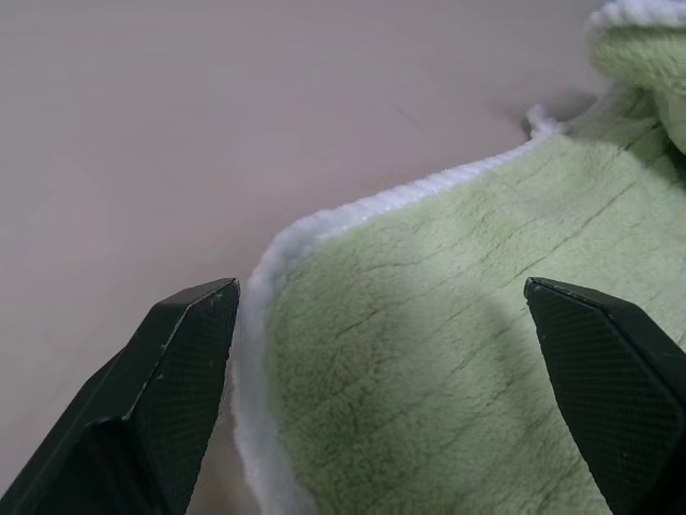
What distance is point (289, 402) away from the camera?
9.7 centimetres

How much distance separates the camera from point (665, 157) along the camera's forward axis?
0.601ft

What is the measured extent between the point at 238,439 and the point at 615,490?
7.2 centimetres

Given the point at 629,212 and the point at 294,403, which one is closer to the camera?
the point at 294,403

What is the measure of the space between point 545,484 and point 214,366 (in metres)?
0.083

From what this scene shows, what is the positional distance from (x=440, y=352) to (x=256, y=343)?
50mm

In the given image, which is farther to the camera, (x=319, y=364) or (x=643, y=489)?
(x=319, y=364)

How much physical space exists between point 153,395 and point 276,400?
4.1 cm

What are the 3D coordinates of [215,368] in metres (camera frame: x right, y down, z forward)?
(-0.026, 0.023, 0.084)

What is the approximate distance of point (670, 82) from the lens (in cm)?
15.9

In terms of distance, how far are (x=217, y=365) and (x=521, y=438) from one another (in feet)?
0.256

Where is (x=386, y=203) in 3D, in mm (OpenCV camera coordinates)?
(14, -18, 143)

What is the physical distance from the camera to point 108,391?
0.058m

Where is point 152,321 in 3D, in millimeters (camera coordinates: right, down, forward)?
(-33, 11, 70)

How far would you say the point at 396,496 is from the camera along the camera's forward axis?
0.300 ft

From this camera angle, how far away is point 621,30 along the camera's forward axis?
15.9cm

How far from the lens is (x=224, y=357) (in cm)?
8.8

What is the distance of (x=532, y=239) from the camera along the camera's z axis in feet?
0.481

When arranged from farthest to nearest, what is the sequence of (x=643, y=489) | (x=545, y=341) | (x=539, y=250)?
(x=539, y=250) > (x=545, y=341) > (x=643, y=489)

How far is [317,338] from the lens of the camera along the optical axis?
0.352ft

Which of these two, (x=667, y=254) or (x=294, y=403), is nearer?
(x=294, y=403)

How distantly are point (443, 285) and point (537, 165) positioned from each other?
3.34 inches

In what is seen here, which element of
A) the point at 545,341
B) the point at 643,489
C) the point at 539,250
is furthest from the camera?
the point at 539,250
